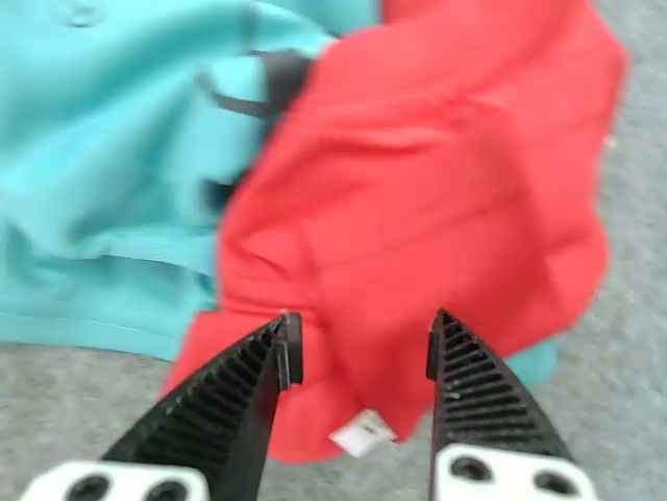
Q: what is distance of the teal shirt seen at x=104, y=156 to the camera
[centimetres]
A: 13.7
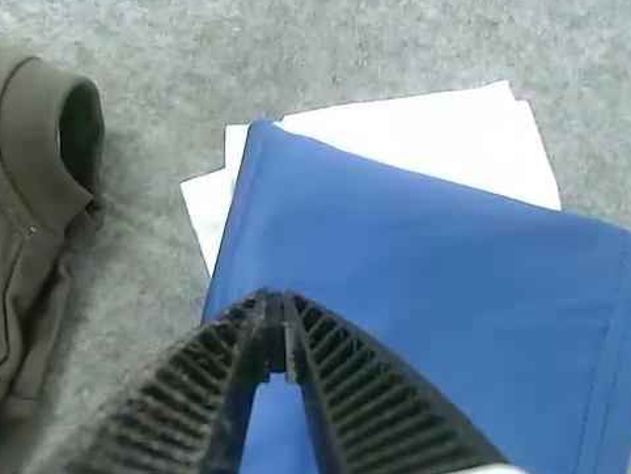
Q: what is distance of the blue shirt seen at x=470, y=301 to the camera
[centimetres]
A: 21.7
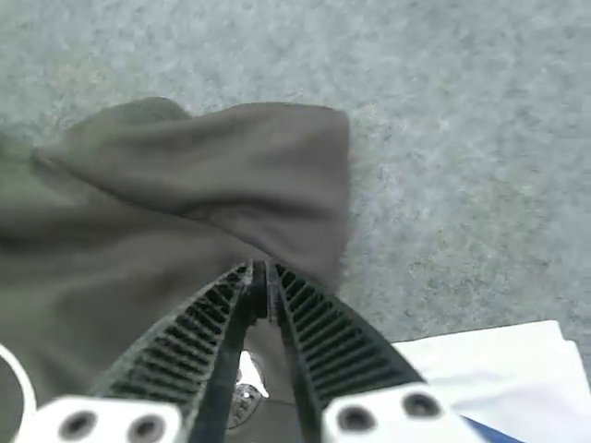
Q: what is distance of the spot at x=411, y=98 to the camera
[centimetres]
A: 21.8
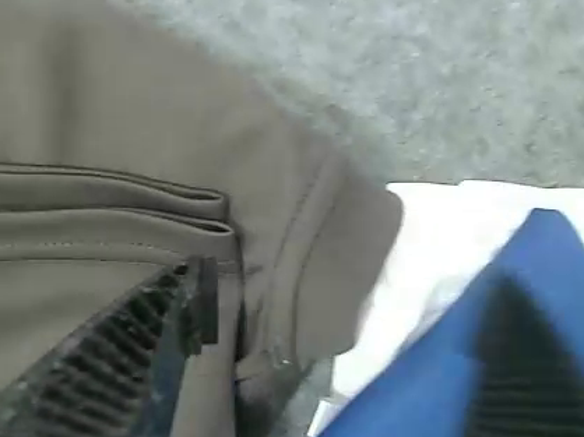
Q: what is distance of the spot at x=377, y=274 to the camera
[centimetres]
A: 19.2
